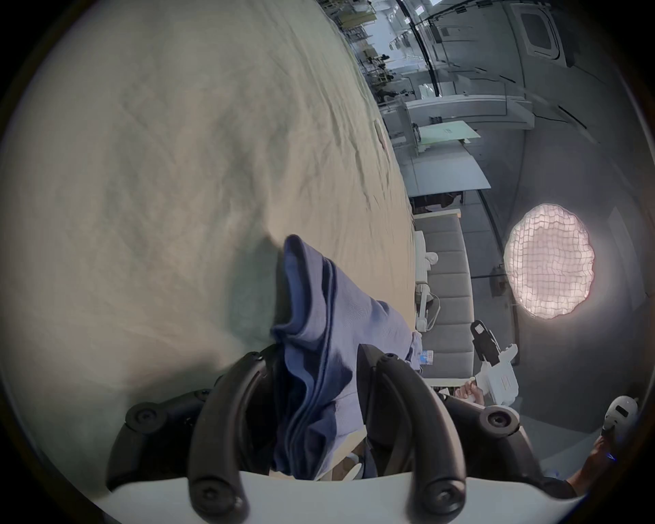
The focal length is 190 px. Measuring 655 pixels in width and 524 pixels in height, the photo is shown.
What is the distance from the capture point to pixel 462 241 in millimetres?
1104

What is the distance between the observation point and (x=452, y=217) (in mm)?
1208

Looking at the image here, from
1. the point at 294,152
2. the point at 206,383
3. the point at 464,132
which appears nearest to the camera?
the point at 206,383

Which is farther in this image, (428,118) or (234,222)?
(428,118)

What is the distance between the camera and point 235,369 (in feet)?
0.226

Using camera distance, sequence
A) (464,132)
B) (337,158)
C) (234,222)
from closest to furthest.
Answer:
(234,222) < (337,158) < (464,132)

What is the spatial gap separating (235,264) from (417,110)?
639.0cm

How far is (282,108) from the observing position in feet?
0.415

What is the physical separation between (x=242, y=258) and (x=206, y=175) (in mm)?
46

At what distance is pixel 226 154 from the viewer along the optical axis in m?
0.084

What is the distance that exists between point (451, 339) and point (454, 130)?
4396 mm

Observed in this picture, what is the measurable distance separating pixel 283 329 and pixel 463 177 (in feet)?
11.839

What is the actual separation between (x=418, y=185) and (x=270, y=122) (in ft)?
11.128

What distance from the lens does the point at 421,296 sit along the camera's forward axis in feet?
2.994

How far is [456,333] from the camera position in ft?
2.888

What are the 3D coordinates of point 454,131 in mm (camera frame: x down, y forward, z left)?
(-2791, 2915, -2699)

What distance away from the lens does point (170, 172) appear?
58 millimetres

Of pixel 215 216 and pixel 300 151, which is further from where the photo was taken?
pixel 300 151

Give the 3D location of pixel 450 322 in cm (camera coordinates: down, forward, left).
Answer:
(33.9, 92.7, -70.0)

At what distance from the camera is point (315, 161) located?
16.8 centimetres

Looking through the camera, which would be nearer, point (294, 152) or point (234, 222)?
point (234, 222)

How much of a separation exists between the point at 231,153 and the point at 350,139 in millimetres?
248

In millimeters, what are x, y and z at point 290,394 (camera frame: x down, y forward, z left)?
(72, 90, 20)
